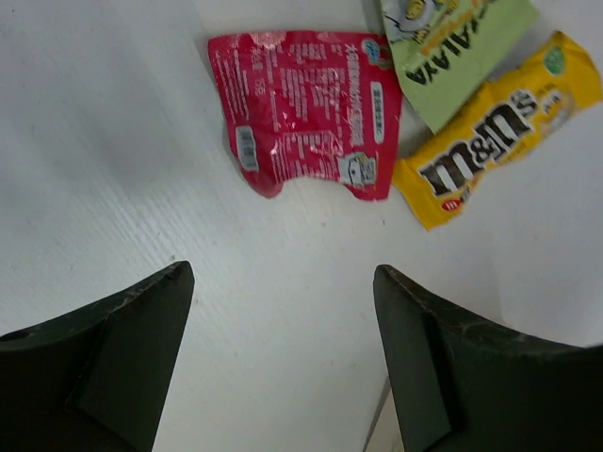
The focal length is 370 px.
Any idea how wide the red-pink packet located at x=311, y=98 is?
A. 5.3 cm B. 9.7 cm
B. 9.7 cm
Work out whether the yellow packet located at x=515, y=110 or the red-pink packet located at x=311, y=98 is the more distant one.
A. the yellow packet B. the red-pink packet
A. the yellow packet
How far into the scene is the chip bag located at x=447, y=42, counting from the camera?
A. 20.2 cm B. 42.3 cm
A. 20.2 cm
